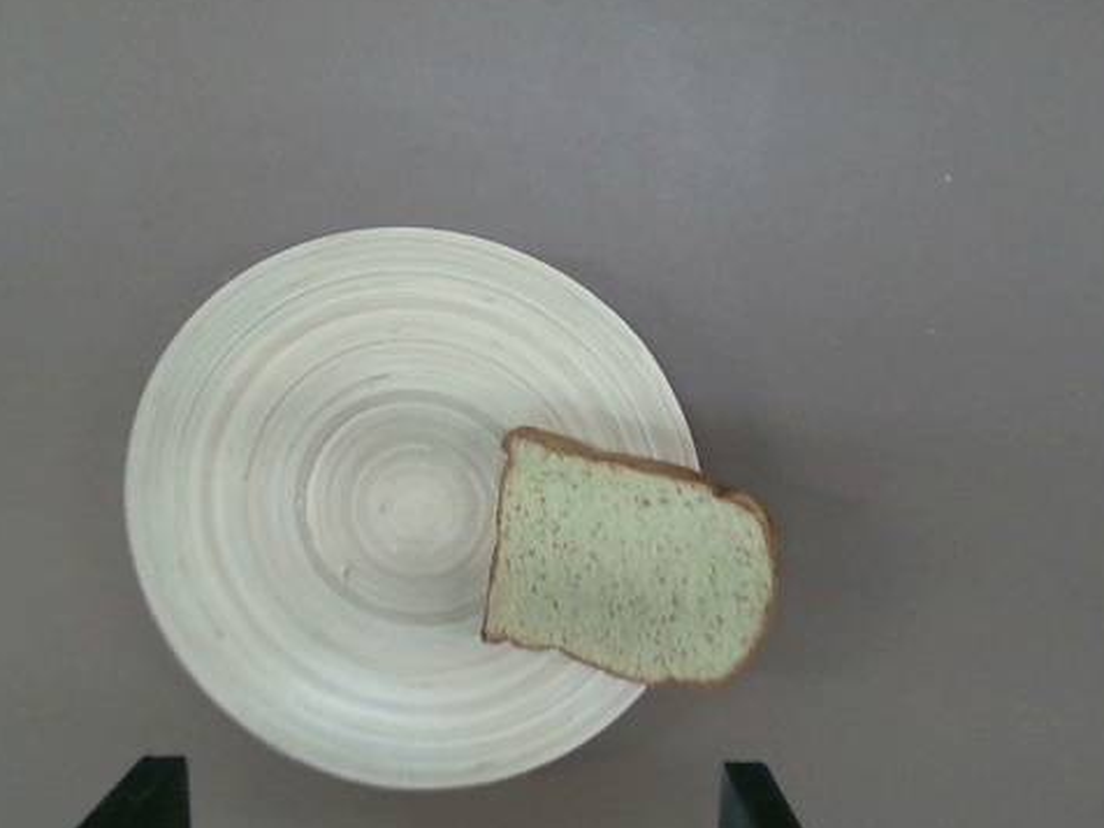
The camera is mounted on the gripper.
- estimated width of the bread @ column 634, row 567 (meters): 0.14
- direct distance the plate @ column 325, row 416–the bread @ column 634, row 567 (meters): 0.18
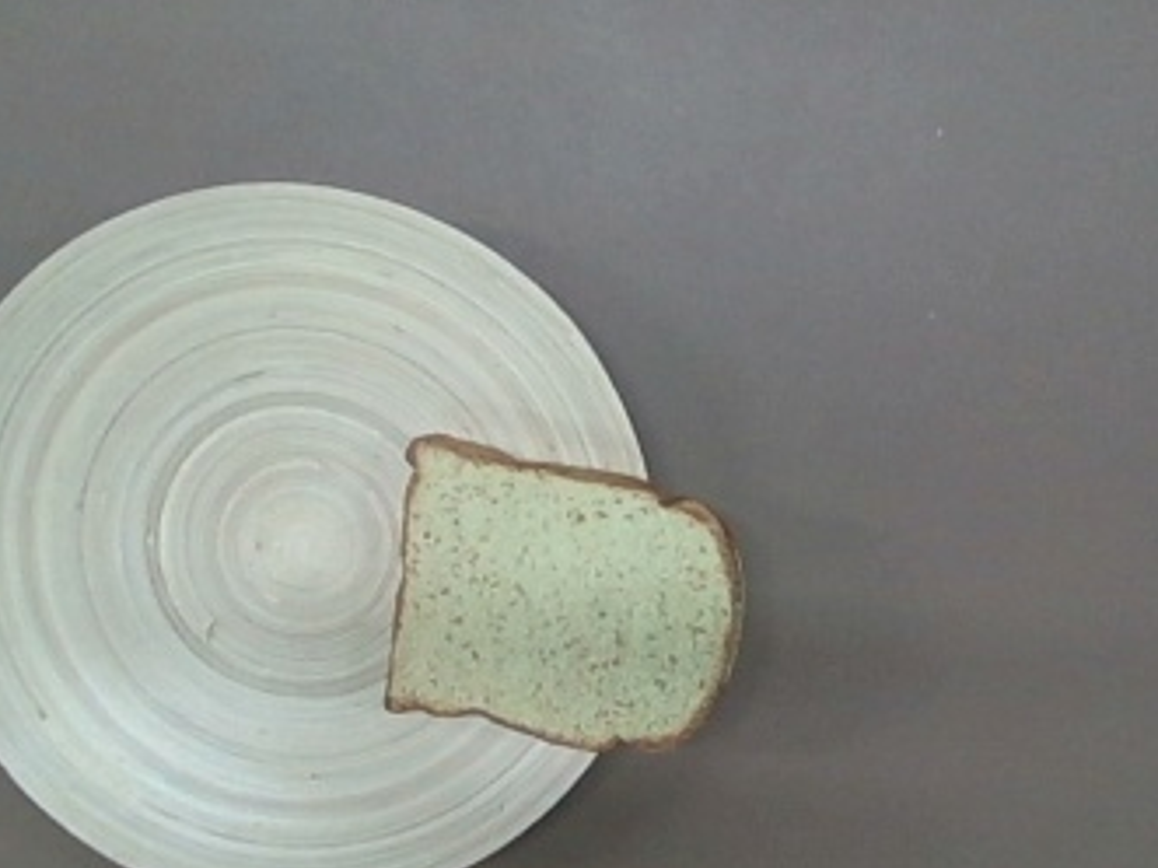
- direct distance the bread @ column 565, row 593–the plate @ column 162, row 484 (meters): 0.18
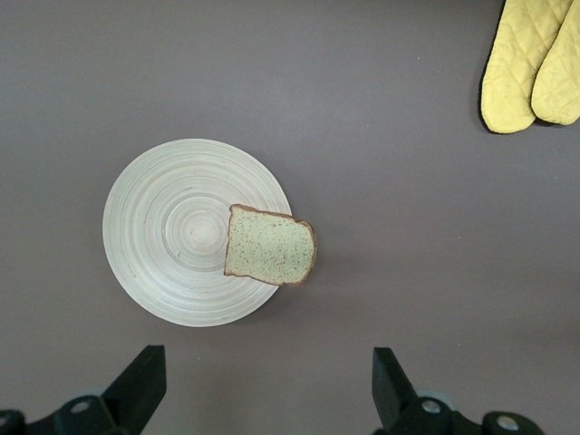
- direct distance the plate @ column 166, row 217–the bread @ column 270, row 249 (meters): 0.18
